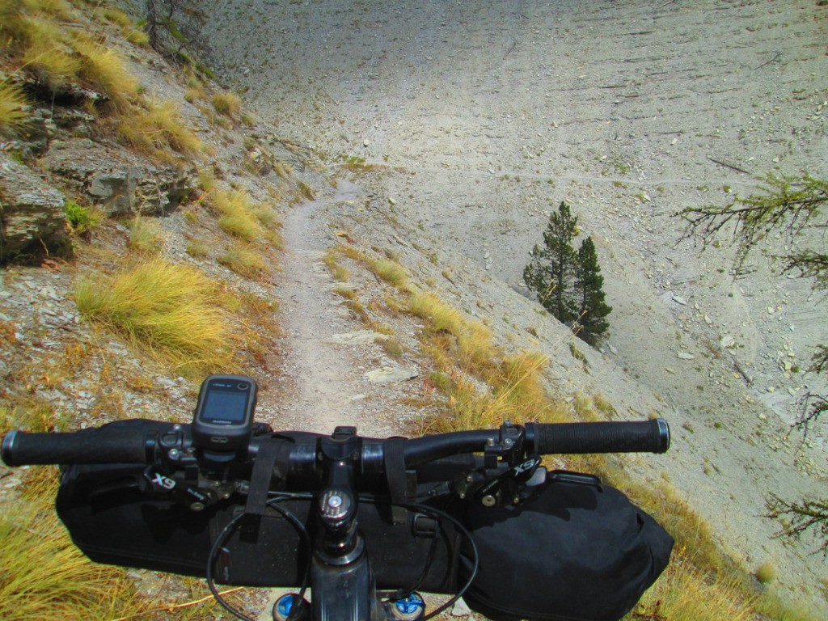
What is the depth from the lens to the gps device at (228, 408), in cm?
128.2
